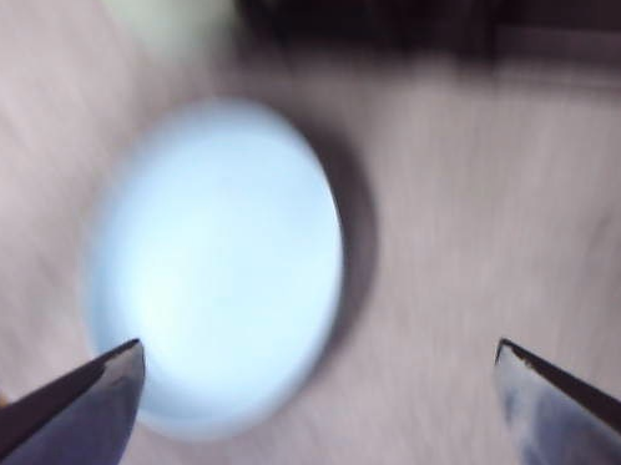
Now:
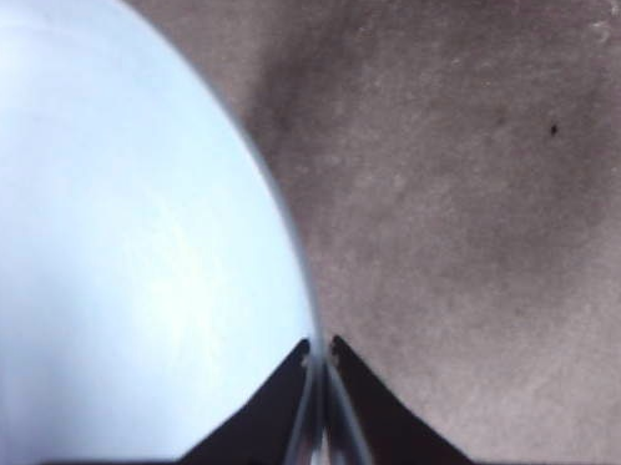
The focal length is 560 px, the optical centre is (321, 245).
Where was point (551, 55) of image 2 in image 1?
out of view
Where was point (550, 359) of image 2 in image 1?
out of view
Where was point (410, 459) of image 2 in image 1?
on the gripper
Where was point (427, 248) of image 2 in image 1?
hidden
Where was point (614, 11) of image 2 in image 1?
out of view
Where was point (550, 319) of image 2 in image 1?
out of view
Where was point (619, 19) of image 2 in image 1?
out of view
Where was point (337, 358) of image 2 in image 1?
on the gripper
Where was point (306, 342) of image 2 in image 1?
on the gripper
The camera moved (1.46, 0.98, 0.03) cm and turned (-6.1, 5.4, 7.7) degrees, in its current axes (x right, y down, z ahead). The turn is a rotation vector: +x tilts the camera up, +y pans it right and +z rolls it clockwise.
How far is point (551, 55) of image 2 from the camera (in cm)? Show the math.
Match in image 1: out of view, so can't triangulate
Depth ≈ 26.3 cm
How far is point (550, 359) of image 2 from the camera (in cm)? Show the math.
Match in image 1: out of view, so can't triangulate
Depth ≈ 25.7 cm
